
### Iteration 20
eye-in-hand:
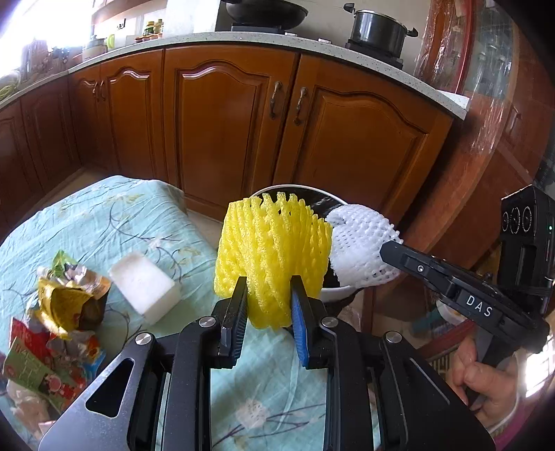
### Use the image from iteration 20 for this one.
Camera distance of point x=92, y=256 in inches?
8.7in or so.

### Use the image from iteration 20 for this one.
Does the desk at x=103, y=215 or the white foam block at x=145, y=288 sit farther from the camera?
I think the desk.


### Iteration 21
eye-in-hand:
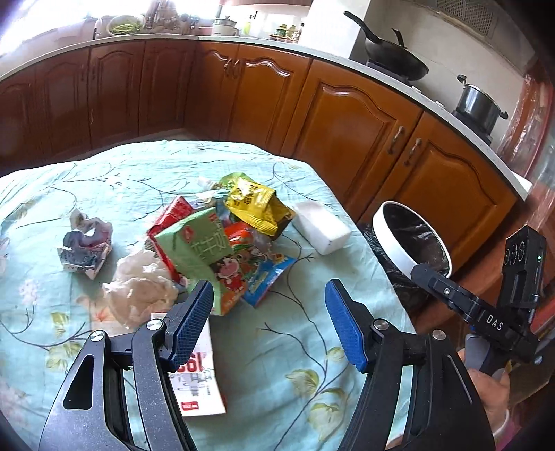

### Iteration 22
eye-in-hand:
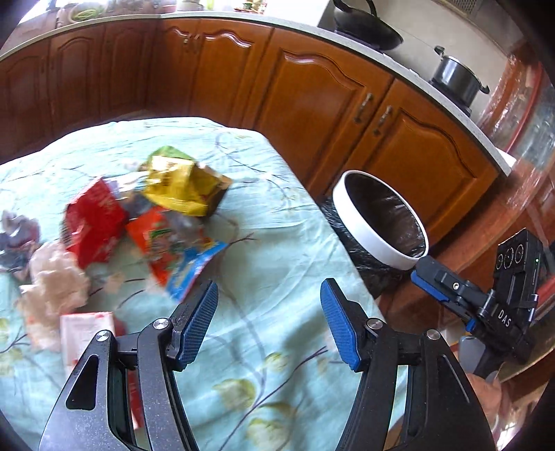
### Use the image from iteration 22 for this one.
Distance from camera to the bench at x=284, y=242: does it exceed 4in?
yep

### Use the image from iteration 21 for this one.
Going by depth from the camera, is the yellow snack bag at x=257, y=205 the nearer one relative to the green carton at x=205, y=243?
nope


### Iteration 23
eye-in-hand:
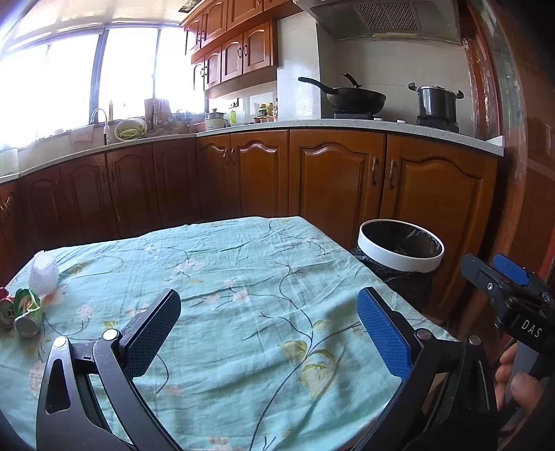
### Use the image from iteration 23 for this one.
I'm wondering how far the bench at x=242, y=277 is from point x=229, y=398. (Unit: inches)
Around 8.0in.

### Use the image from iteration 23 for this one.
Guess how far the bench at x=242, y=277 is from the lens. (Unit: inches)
About 13.2in from the camera.

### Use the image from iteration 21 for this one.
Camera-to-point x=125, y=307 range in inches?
Approximately 5.2in.

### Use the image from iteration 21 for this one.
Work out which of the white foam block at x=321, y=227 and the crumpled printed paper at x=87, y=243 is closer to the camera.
It looks like the crumpled printed paper is nearer.

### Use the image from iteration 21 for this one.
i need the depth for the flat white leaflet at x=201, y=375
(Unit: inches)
Roughly 4.8in from the viewpoint.

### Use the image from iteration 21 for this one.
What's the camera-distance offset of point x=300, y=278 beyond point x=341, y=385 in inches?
It's 3.5in deeper.

